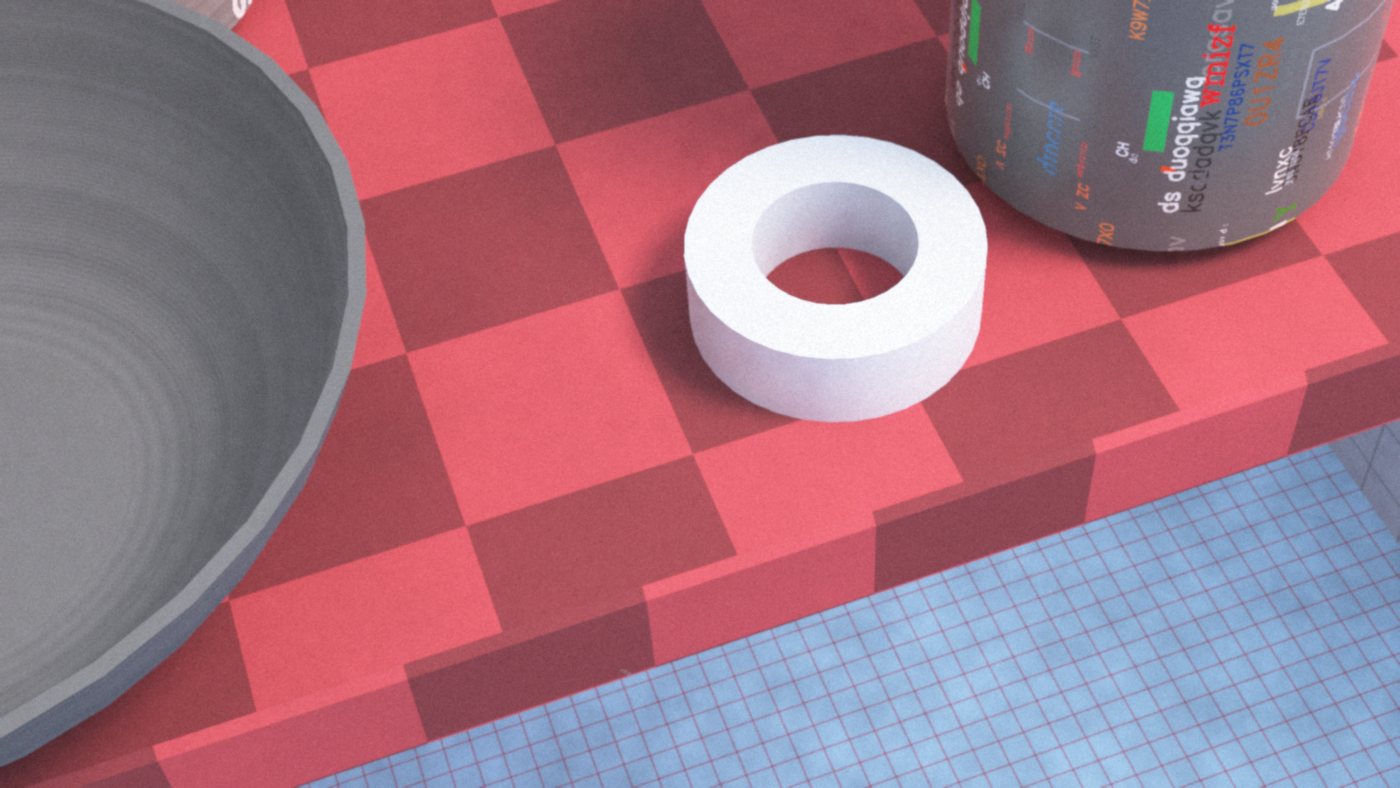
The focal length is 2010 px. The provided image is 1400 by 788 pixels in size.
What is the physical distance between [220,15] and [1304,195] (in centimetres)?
23.5

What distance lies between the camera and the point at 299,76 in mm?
449

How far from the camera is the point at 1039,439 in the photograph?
0.38 metres

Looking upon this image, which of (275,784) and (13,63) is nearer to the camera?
(275,784)

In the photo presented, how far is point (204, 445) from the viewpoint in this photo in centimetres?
37.5

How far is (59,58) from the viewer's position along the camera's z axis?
39.5cm

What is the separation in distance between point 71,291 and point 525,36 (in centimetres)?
11.7

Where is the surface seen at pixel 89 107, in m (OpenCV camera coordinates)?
(-0.120, -0.057, 0.397)

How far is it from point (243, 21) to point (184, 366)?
0.360 feet

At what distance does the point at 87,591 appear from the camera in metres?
0.36

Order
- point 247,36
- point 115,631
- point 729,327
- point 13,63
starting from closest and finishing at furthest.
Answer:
point 115,631
point 729,327
point 13,63
point 247,36

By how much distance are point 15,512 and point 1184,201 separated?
0.23 meters

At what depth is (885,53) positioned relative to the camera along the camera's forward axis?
444 millimetres

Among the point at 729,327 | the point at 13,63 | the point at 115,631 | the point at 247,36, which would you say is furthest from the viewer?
the point at 247,36

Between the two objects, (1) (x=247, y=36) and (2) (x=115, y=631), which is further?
(1) (x=247, y=36)

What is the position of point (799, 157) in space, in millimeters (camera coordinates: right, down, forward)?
(20, -47, 399)

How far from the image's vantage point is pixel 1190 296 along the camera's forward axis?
1.299ft

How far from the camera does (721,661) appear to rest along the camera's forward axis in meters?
1.44

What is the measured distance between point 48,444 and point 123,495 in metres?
0.02

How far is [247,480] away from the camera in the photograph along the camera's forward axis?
357 mm

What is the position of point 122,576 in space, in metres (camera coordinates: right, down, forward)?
(-0.104, 0.033, 0.361)

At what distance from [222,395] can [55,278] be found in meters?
0.05
